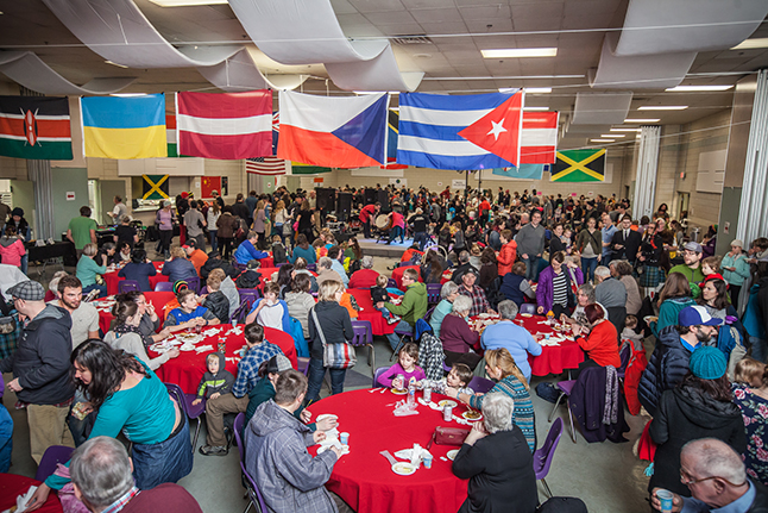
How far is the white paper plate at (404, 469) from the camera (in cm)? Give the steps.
Opposite edges: (391, 466), (416, 470)
Real span ~ 15.7 cm
Apparent span = sqrt((416 - 391)**2 + (470 - 466)**2) = 25 px
Focal length ~ 480 px
Distance = focal length * real span / apparent span = 480 * 15.7 / 25 = 301.4 cm
